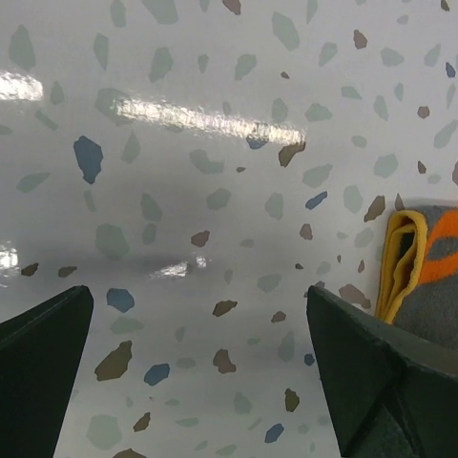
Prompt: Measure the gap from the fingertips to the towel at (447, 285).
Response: The gap between the jaw tips and the towel at (447, 285) is about 202 mm.

